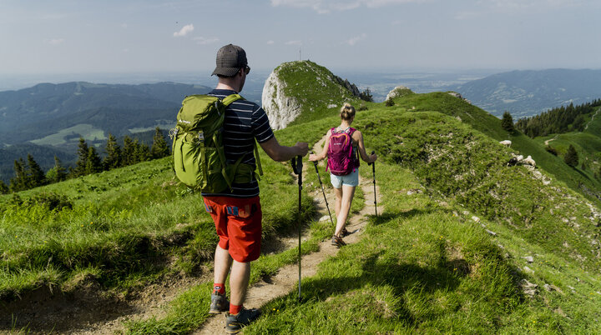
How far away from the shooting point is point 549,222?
1683 centimetres

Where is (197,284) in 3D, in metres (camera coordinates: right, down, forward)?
(-2.08, 2.37, 5.51)

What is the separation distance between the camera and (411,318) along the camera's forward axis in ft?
14.5

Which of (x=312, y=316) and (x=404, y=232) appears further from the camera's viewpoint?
(x=404, y=232)

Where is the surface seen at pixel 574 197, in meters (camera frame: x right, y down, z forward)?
(18.17, 1.96, 18.06)

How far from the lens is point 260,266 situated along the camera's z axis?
577 centimetres

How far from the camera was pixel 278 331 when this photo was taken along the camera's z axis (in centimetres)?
402

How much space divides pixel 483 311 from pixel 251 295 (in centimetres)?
408

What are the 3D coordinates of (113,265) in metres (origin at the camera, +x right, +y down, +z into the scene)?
(-3.52, 1.85, 5.14)

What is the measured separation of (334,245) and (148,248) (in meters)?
4.18

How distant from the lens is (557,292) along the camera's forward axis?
18.8 ft

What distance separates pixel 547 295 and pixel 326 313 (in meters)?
4.62

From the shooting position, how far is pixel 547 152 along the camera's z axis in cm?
5294

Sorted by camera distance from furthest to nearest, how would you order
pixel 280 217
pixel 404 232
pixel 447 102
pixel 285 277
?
pixel 447 102 → pixel 280 217 → pixel 404 232 → pixel 285 277

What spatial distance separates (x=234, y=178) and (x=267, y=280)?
9.29 ft

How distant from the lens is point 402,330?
13.4ft

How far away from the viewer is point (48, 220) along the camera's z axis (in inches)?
248

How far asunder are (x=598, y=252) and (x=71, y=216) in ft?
78.9

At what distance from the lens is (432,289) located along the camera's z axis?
4.98m

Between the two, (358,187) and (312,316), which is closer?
(312,316)

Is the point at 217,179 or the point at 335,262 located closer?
the point at 217,179

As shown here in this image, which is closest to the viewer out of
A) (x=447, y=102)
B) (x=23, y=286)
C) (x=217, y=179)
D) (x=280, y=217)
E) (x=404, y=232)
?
(x=217, y=179)

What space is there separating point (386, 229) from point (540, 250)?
335 inches
